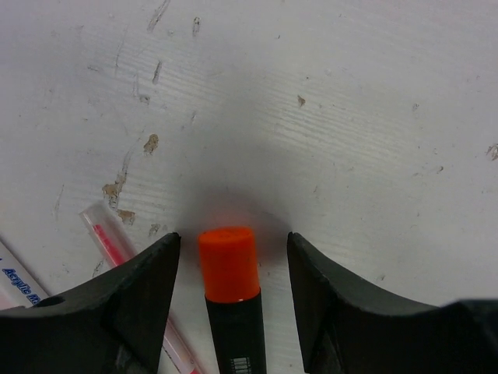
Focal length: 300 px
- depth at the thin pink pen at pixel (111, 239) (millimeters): 148
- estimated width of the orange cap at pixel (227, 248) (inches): 1.0
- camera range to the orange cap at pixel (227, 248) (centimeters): 13.6
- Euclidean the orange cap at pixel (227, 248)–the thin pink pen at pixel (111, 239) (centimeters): 5.9
